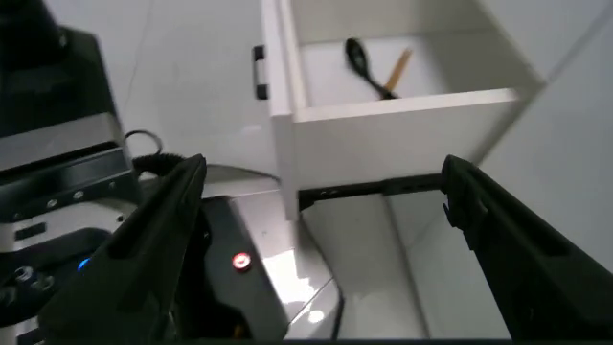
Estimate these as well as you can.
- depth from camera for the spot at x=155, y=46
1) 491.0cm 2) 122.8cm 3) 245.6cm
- 2) 122.8cm
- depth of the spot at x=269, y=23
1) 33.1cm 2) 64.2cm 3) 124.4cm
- 1) 33.1cm
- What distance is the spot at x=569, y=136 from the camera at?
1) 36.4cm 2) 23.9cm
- 2) 23.9cm
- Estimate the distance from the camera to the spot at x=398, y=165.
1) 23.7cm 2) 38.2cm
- 2) 38.2cm
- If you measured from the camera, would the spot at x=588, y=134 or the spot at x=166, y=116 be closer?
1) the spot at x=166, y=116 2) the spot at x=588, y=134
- 2) the spot at x=588, y=134
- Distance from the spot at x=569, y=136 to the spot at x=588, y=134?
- 1.5cm
